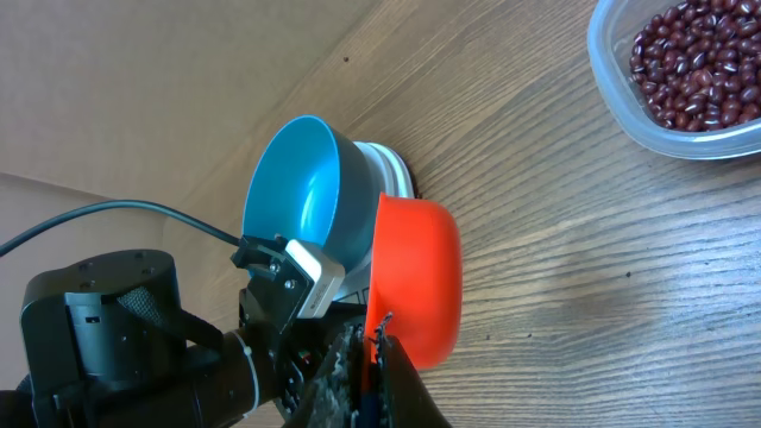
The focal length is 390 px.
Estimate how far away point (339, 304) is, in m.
0.317
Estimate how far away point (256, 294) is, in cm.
26.9
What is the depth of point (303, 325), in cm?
27.4
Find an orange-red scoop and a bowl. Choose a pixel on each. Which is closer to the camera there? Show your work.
Orange-red scoop: at (416, 279), depth ≈ 11.0 cm
Bowl: at (303, 190), depth ≈ 43.0 cm
Compare the depths: 11.0 < 43.0
Closer: orange-red scoop
